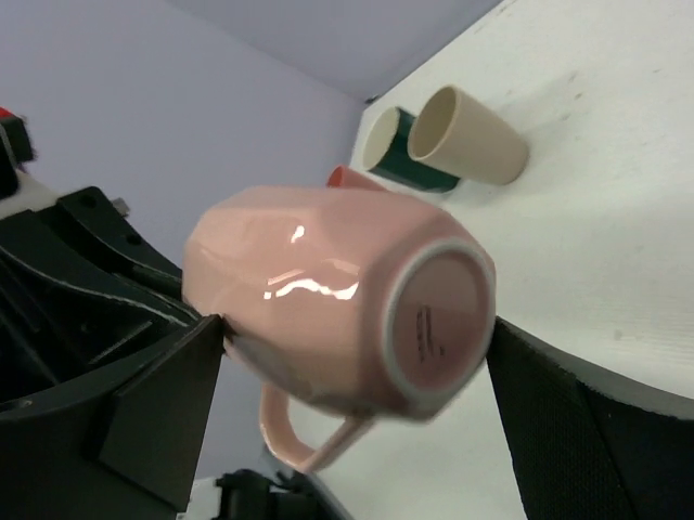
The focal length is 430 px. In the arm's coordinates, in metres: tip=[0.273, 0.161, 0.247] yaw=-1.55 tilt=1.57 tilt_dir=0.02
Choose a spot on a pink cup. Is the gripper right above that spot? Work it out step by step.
Pink cup: at (352, 295)
Spot straight below the gripper: (351, 317)
Gap right in the picture ~ 0.033 m
Gap up in the picture ~ -0.017 m, ignoring height (the point only appears above the landing spot because of the viewpoint)
Picture right, in the arm's axes = (cos(yaw), sin(yaw)) = (cos(-1.55), sin(-1.55)) = (0.021, -1.000)
Picture up, in the arm's axes = (-sin(yaw), cos(yaw)) = (1.000, 0.021)
Move = gap right * picture right + gap up * picture up = 0.033 * (0.021, -1.000) + (-0.017) * (1.000, 0.021) = (-0.016, -0.033) m
Target = tip + move = (0.273, 0.161) + (-0.016, -0.033) = (0.257, 0.128) m
Distance to move = sqrt((-0.016)**2 + (-0.033)**2) = 0.037 m
Lined up (within 0.02 m)? 0.037 >= 0.02, so no
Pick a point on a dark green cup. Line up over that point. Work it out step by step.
Dark green cup: at (386, 159)
Spot straight below the gripper: (351, 317)
Gap right in the picture ~ -0.131 m, ignoring height (the point only appears right of the landing spot because of the viewpoint)
Gap up in the picture ~ 0.326 m
Picture right, in the arm's axes = (cos(yaw), sin(yaw)) = (cos(-1.55), sin(-1.55)) = (0.021, -1.000)
Picture up, in the arm's axes = (-sin(yaw), cos(yaw)) = (1.000, 0.021)
Move = gap right * picture right + gap up * picture up = -0.131 * (0.021, -1.000) + 0.326 * (1.000, 0.021) = (0.323, 0.138) m
Target = tip + move = (0.273, 0.161) + (0.323, 0.138) = (0.596, 0.299) m
Distance to move = sqrt(0.323**2 + 0.138**2) = 0.351 m
Lined up already (within 0.02 m)? 0.351 >= 0.02, so no
